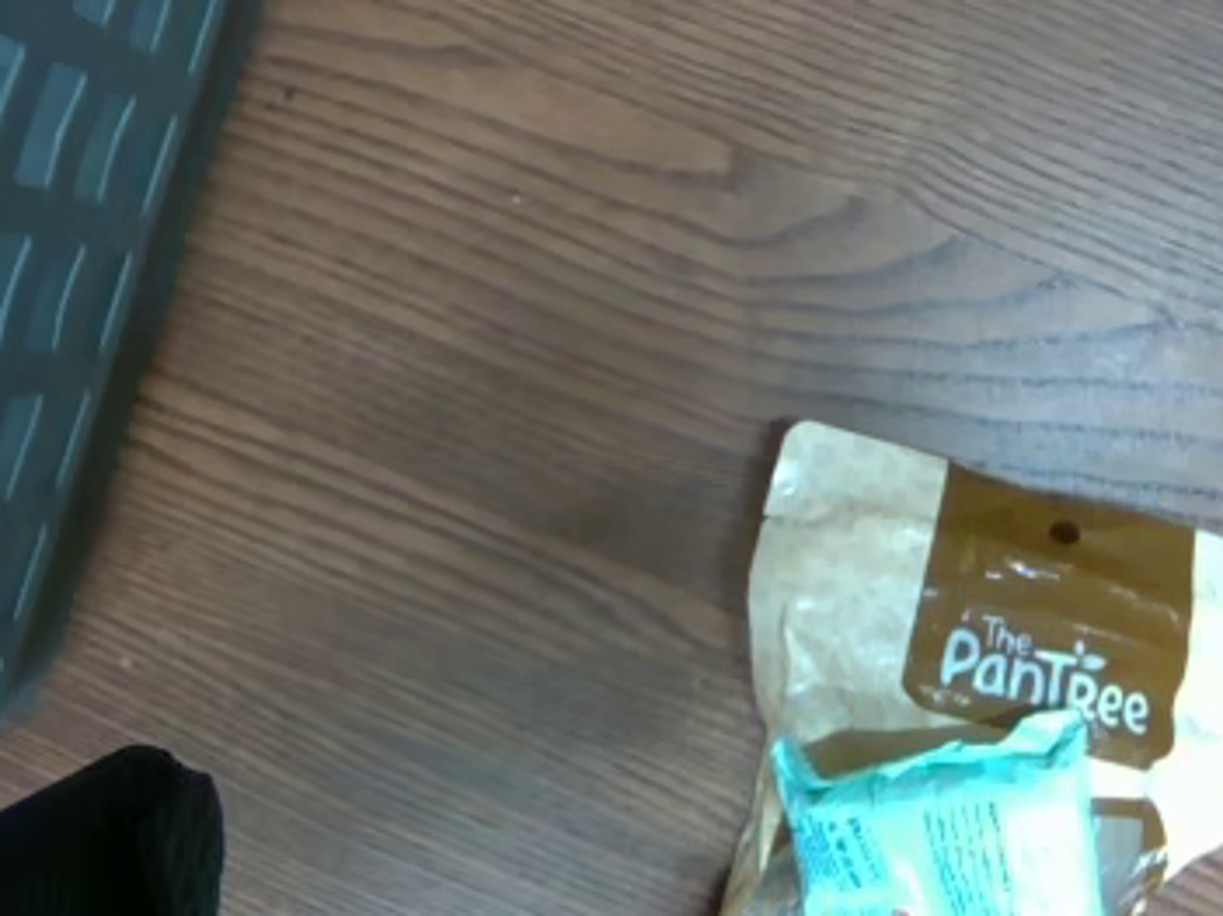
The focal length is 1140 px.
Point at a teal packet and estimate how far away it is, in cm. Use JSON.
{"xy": [945, 862], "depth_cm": 26.6}
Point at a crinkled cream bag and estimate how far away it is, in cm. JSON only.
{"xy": [970, 600], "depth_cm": 28.3}
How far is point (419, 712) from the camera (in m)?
0.33
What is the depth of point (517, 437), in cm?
32.4
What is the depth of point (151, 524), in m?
0.33
